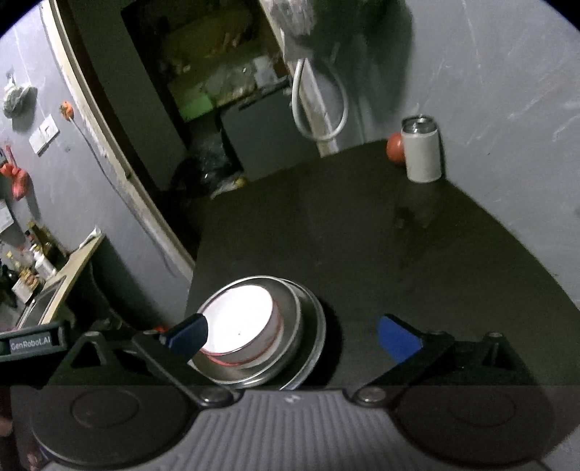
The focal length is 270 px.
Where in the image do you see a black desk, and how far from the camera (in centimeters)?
(381, 246), 35.2 centimeters

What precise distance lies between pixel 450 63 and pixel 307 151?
1030 millimetres

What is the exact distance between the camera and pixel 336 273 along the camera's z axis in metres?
0.344

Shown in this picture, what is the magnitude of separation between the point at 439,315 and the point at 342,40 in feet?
1.634

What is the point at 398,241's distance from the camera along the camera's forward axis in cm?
34.8

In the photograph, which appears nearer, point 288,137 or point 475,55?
point 475,55

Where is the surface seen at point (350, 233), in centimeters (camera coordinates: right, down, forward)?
(8.4, -2.5, 39.4)

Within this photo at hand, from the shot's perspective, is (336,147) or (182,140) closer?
(336,147)

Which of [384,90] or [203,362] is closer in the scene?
[203,362]

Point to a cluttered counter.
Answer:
[62,275]

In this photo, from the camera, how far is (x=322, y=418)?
0.047 meters

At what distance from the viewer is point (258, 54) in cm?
162.1

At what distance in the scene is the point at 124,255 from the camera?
101.4 cm

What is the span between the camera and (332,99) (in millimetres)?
768

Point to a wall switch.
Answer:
[44, 134]

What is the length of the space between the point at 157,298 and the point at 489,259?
131.2 centimetres

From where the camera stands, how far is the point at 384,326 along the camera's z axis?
0.413 ft

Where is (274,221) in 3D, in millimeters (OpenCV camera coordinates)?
(-36, -53, 495)

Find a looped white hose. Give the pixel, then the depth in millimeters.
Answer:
(319, 105), 795 millimeters

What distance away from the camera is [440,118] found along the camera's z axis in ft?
1.178

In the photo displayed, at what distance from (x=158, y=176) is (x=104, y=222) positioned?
3.104 ft
